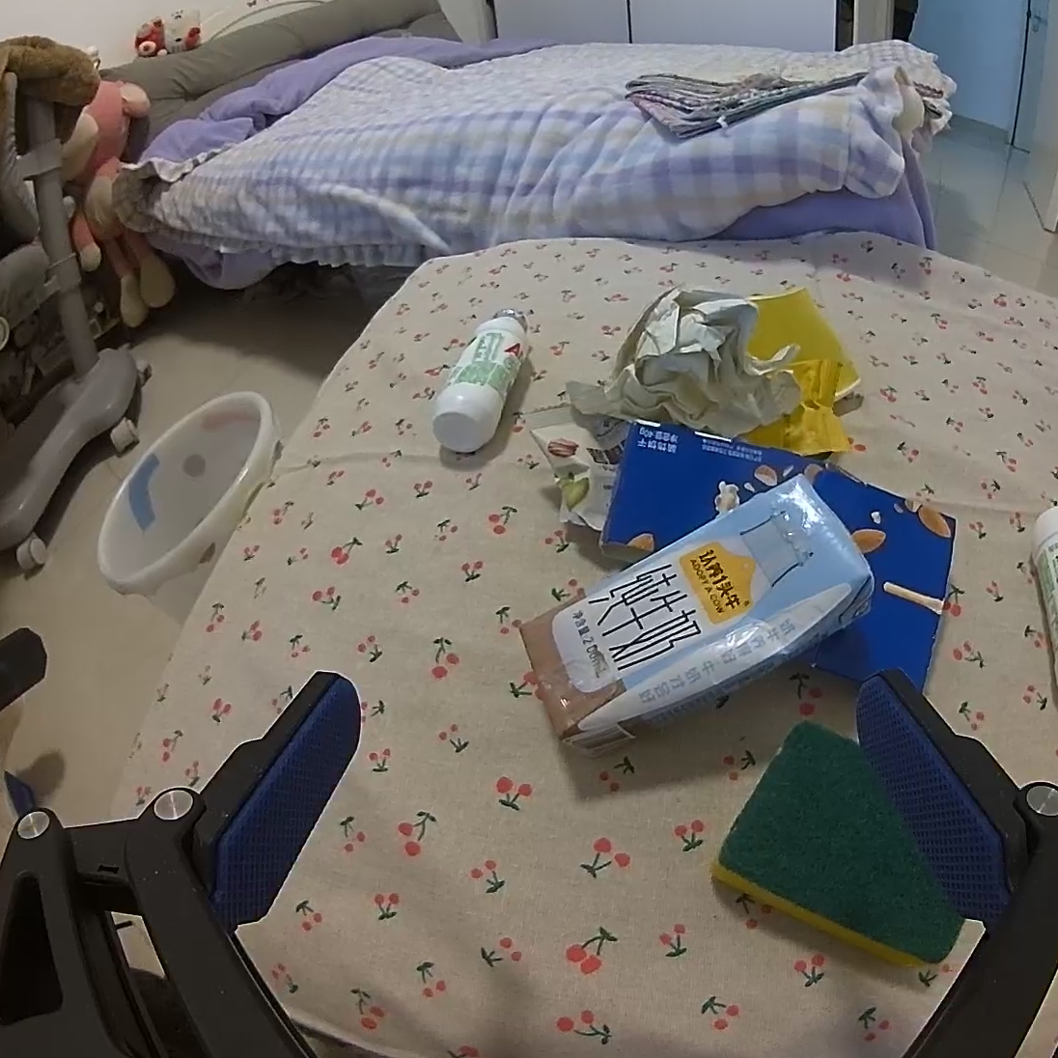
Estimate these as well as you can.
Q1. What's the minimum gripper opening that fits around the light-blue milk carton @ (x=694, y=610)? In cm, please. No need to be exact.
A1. About 5cm across.

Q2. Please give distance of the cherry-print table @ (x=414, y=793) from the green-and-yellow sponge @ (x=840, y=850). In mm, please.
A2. Looks like 156mm.

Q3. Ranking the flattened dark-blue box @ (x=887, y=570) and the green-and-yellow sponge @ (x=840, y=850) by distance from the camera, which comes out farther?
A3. The more distant is the flattened dark-blue box.

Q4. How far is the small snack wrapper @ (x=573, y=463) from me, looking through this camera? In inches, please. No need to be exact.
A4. It's 11in away.

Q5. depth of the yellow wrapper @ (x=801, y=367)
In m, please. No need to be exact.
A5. Somewhere near 0.29m.

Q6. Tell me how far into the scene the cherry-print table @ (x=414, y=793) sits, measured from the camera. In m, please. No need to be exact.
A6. That's 0.20m.

